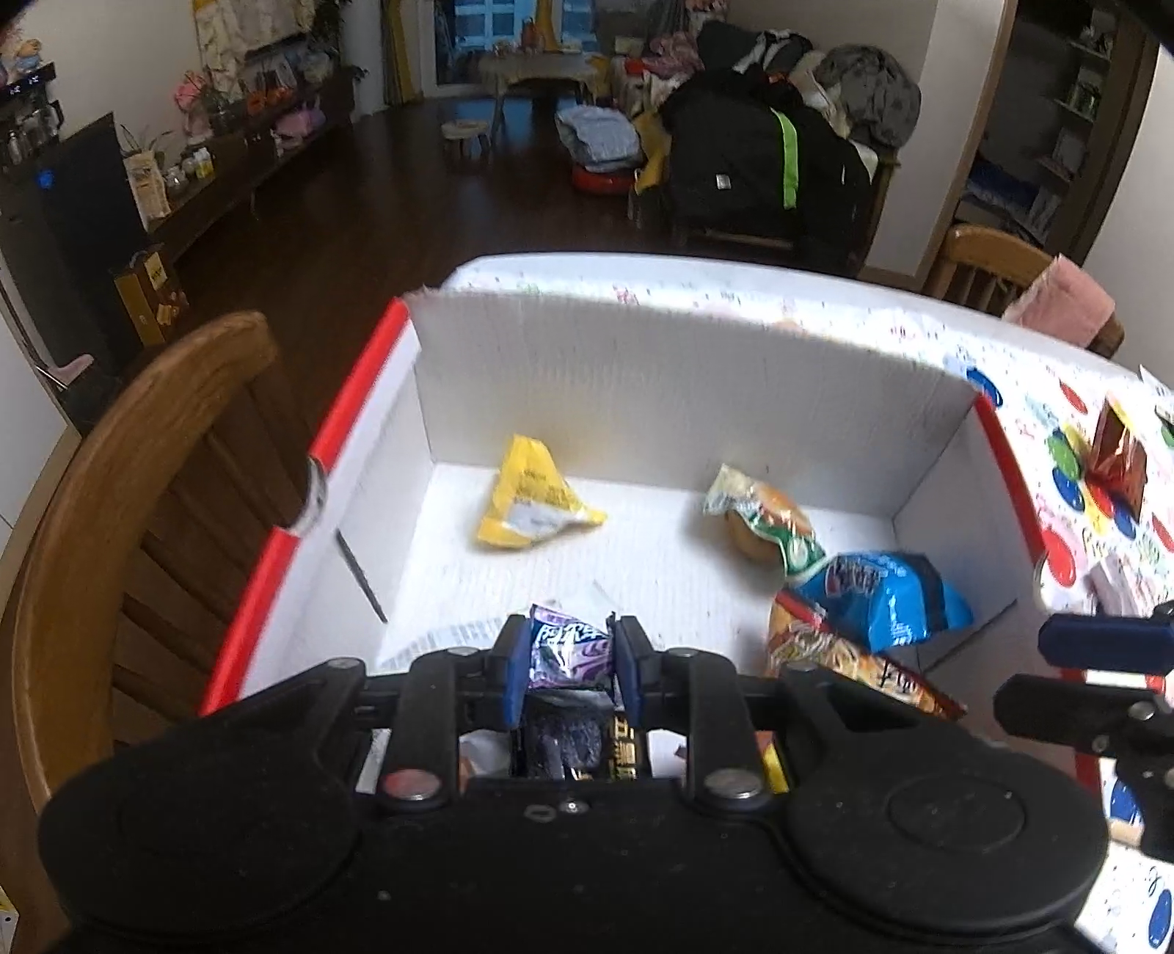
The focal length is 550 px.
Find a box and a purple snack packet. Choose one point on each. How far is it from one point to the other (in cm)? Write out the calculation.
Box: pixel (152, 296), depth ≈ 137.8 cm
Purple snack packet: pixel (569, 650), depth ≈ 15.6 cm
Difference across the image ≈ 165.0 cm
Depth difference = 137.8 - 15.6 = 122.2 cm
Straight-line distance = √(difference across the image² + depth difference²) = √(165.0² + 122.2²) = 205.3 cm
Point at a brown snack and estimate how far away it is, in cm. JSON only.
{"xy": [800, 634], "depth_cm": 20.4}
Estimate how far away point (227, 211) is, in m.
1.908
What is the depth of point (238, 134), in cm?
182.9
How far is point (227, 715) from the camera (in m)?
0.067
